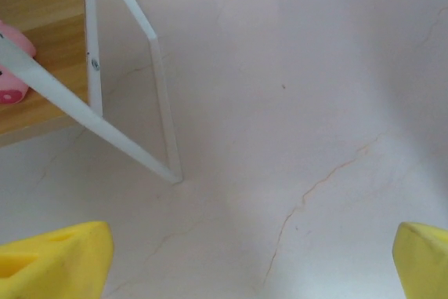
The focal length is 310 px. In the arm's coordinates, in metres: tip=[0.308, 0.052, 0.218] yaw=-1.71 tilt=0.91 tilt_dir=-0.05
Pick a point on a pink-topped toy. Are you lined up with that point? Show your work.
Pink-topped toy: pixel (12, 88)
Where the gripper would land if lowered straight down: (277, 262)
Offset right in the picture ≈ -0.141 m
Offset up in the picture ≈ 0.082 m
Picture right, in the arm's axes = (cos(yaw), sin(yaw)) = (cos(-1.71), sin(-1.71)) = (-0.139, -0.990)
Picture up, in the arm's axes = (-sin(yaw), cos(yaw)) = (0.990, -0.139)
Move = offset right · picture right + offset up · picture up = -0.141 · (-0.139, -0.990) + 0.082 · (0.990, -0.139) = (0.101, 0.128) m
Target = tip + move = (0.308, 0.052) + (0.101, 0.128) = (0.409, 0.180) m
Distance to move = √(0.101² + 0.128²) = 0.163 m
Lined up (within 0.02 m)? 0.163 ≥ 0.02, so no
